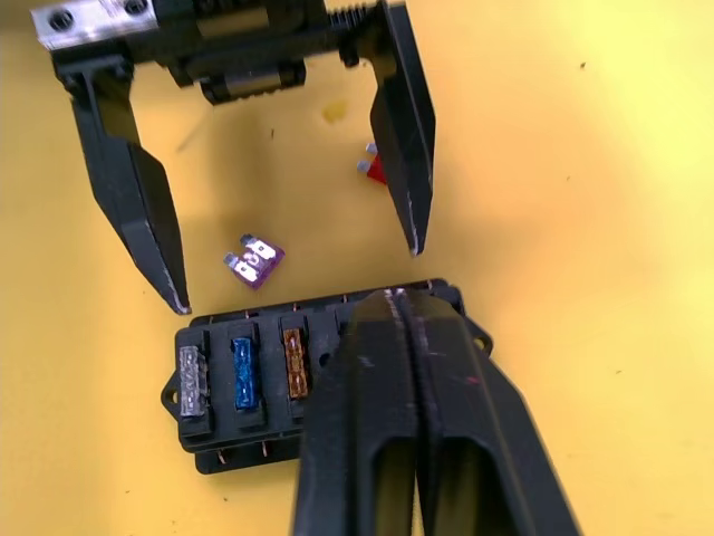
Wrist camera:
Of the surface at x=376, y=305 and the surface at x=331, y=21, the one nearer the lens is the surface at x=376, y=305.
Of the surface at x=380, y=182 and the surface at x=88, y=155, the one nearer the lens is the surface at x=88, y=155.
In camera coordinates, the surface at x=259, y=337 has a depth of 13.3cm.
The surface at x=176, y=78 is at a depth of 14.1cm.
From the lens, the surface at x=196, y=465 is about 13.5cm away.
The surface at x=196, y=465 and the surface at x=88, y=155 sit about 9.7cm from each other.
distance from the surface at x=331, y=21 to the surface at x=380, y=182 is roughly 6.4cm
